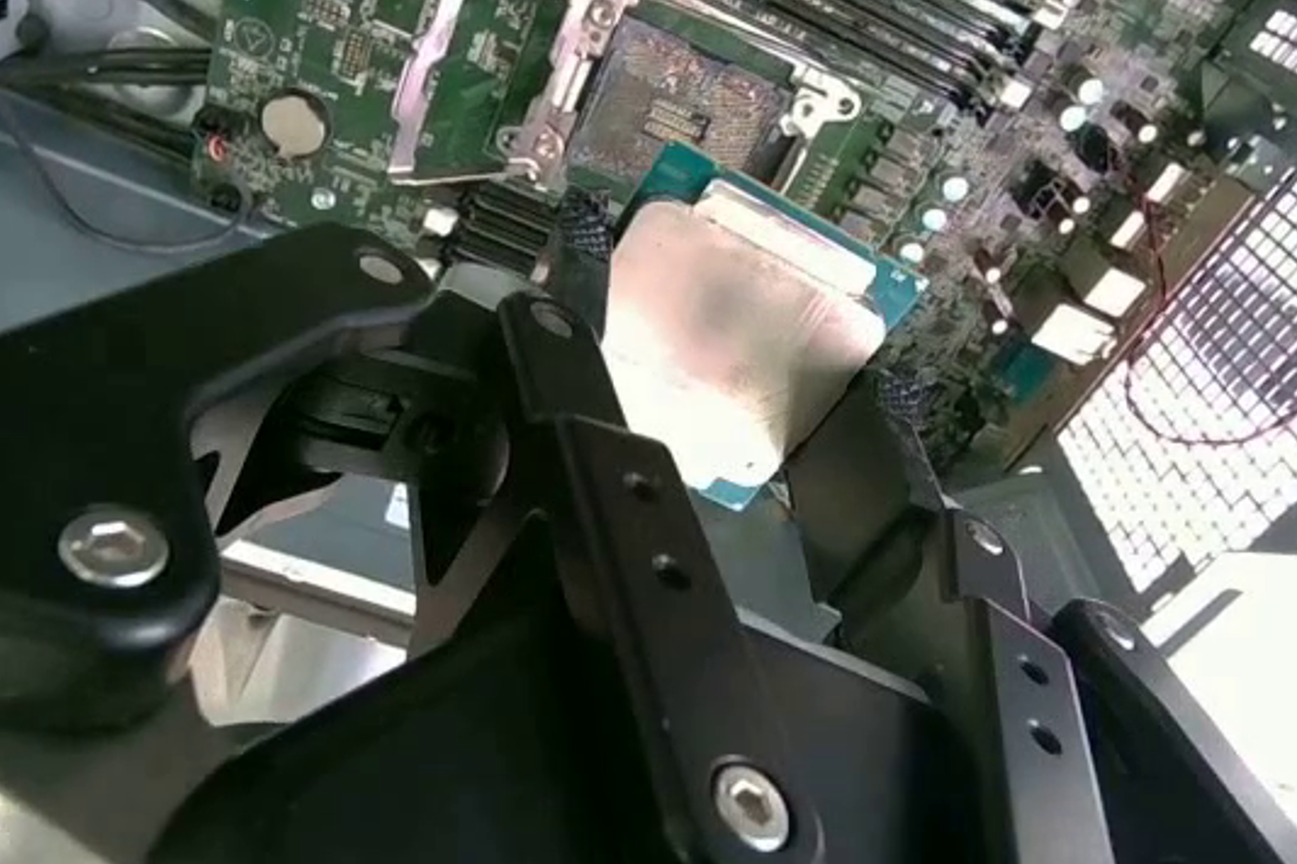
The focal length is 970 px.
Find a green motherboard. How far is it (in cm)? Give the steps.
Location: (940, 27)
Opposite edges: (208, 139), (1200, 139)
Size in pixels = 1200 − 208 = 992 px
Actual size ≈ 31.4 cm
Depth = focal length × actual size / size in pixels = 970 × 31.4 / 992 = 30.7 cm
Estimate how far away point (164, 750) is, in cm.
6.2
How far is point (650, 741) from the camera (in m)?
0.06
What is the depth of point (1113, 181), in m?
0.32
